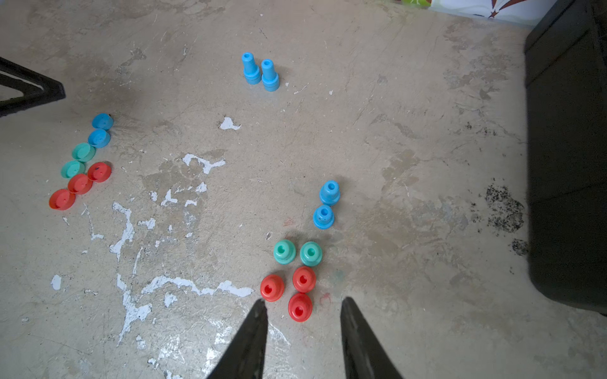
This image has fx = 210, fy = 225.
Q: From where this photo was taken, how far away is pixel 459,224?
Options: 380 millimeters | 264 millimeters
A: 264 millimeters
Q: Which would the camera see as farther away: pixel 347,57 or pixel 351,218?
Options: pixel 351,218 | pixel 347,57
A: pixel 347,57
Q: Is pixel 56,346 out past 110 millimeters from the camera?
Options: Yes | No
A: Yes
